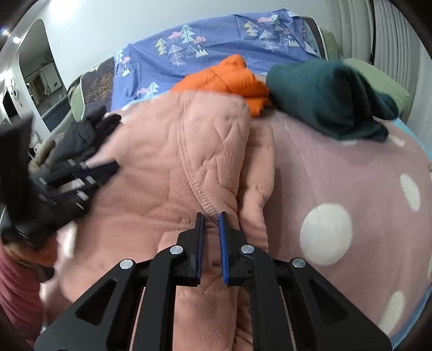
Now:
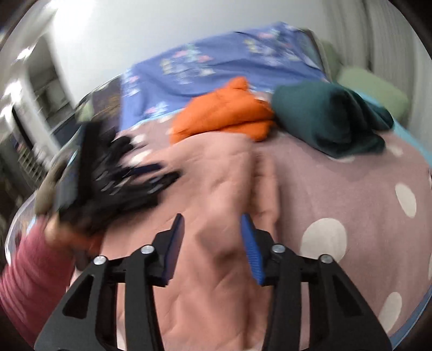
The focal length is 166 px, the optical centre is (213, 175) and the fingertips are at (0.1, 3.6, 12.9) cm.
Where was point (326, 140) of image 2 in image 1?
[328, 119]
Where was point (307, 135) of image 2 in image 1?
[307, 113]
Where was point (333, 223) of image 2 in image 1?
[336, 210]
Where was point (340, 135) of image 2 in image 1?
[343, 115]
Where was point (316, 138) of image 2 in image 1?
[317, 116]
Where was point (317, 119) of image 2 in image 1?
[319, 94]
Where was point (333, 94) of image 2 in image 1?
[337, 69]
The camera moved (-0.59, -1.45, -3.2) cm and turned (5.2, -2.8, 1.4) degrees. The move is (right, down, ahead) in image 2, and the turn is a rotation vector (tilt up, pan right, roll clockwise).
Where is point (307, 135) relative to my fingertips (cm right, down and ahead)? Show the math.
In image 1: (307, 113)
Lens distortion: too large to triangulate
Depth: about 28.2 cm
Right of the camera: about 18.4 cm
Down from the camera: about -7.8 cm
From the fingertips = (right, down, depth) - fingertips = (18.4, -7.8, 28.2) - (0.1, 3.6, 12.9) = (18.3, -11.4, 15.3) cm
If I closed now, would that point be between the fingertips? no
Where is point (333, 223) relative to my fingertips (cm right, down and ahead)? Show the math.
In image 1: (336, 210)
Lens distortion: large, but it has little effect on this depth
With the camera's turn undone = (336, 210) rotated by (-5.2, 2.8, -1.4) degrees = (353, 224)
Disparity in x = 353 - 333 = 20 px
Pixels from centre = 353 - 213 = 140 px
Depth = (focal length * move right - pixels from centre * move ahead) / disparity = (166 * (-0.59) - 140 * (-3.2)) / 20 = (-97.94 - (-448)) / 20 = 350.06 / 20 = 17.5 cm
Right of the camera: about 16.2 cm
Down from the camera: about 6.6 cm
From the fingertips = (right, down, depth) - fingertips = (16.2, 6.6, 17.5) - (0.1, 3.6, 12.9) = (16.1, 3.0, 4.6) cm
If I closed now, would that point be between the fingertips? no
